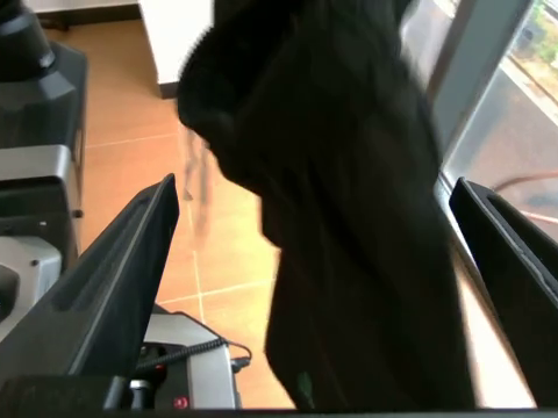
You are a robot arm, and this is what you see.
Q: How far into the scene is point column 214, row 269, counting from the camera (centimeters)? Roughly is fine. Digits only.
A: 137
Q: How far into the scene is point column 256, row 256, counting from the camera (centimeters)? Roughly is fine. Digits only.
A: 141
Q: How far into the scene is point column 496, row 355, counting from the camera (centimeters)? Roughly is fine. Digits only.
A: 118
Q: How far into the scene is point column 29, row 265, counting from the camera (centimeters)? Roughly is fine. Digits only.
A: 37
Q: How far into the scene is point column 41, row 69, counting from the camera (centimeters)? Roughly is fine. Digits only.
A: 46
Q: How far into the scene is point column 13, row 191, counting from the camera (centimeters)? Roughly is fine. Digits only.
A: 41
